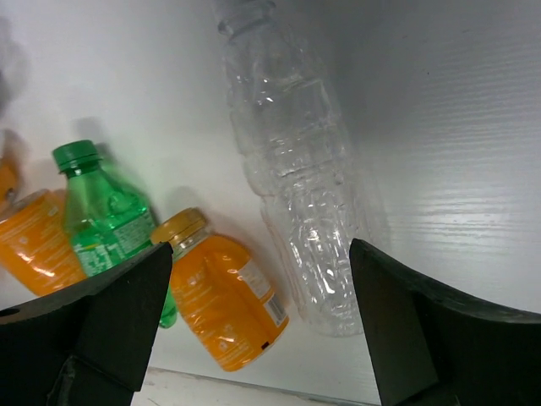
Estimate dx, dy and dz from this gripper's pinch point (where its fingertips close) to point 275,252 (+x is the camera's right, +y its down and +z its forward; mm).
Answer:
(8, 18, 114)

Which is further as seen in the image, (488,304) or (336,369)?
(336,369)

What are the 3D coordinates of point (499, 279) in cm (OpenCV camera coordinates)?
(15.1, 4.9, 22.0)

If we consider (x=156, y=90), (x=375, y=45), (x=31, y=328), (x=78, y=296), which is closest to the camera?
(x=31, y=328)

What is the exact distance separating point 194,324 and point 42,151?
0.21 metres

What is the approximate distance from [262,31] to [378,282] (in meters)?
0.17

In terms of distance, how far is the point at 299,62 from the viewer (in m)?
0.21

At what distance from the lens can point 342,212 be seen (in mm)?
219

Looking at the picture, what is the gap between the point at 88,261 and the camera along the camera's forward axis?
0.24m

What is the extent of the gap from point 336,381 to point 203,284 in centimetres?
15.7

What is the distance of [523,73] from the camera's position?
177mm

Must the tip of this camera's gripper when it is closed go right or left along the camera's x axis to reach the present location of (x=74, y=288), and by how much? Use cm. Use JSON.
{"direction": "left", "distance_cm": 5.1}

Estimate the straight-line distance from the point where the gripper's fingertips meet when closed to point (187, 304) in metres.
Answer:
0.11

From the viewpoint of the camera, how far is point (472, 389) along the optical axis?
0.06m

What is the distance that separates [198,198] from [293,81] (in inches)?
4.57

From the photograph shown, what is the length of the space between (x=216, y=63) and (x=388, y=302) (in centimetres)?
18.9

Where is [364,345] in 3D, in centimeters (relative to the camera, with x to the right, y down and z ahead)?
(7.5, 11.4, 27.0)

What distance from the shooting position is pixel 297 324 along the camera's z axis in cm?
28.3

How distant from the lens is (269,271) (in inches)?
10.68

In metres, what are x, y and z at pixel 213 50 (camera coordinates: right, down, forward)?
(-0.039, -0.103, 0.221)

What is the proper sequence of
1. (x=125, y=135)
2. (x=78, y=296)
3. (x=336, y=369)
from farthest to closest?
1. (x=336, y=369)
2. (x=125, y=135)
3. (x=78, y=296)

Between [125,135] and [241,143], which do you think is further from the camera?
[125,135]

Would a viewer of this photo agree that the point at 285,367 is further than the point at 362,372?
Yes

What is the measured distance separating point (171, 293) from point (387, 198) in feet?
0.60

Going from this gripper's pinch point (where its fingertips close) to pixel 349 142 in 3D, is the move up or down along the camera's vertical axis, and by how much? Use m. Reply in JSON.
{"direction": "up", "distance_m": 0.060}

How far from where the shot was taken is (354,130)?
21.2cm

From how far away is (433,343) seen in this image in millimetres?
74
